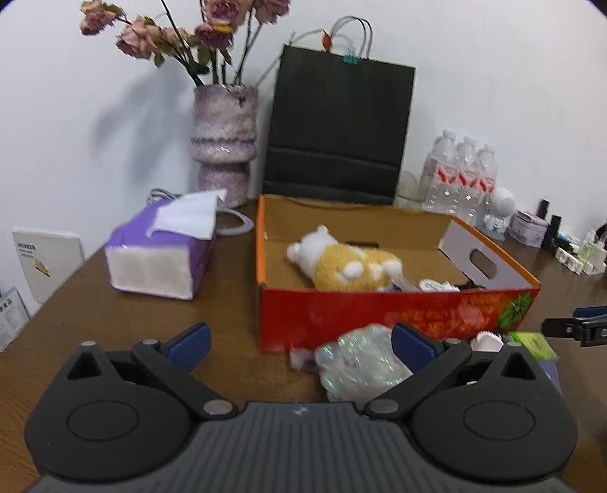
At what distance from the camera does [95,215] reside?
650 millimetres

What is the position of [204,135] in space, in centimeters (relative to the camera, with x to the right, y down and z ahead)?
(-17.7, -21.6, 45.9)

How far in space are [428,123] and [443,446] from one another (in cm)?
68.2

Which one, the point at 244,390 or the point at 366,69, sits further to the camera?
the point at 366,69

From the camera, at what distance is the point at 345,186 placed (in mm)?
523

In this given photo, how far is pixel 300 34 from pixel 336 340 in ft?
1.94

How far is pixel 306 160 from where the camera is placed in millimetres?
502

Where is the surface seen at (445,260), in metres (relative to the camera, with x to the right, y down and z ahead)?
(0.247, 0.010, 0.444)

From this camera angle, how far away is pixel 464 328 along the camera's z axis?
258 mm

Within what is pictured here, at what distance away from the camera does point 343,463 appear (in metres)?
0.04

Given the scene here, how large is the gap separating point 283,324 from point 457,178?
56.4 cm

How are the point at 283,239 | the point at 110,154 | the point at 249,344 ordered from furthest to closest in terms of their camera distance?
the point at 110,154 > the point at 283,239 > the point at 249,344

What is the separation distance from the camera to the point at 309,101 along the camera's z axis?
18.01 inches

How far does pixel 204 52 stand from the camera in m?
0.40

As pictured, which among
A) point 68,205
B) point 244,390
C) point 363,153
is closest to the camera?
point 244,390

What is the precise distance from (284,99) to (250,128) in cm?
8.5

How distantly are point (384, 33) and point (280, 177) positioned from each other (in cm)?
41.6

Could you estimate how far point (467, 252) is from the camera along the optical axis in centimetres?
40.3

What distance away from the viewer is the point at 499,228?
24.75 inches

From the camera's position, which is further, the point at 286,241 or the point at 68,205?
the point at 68,205

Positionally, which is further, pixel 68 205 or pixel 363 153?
pixel 68 205

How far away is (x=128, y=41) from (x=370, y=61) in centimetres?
41.5

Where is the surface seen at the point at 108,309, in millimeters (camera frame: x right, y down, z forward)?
(-207, 58, 249)
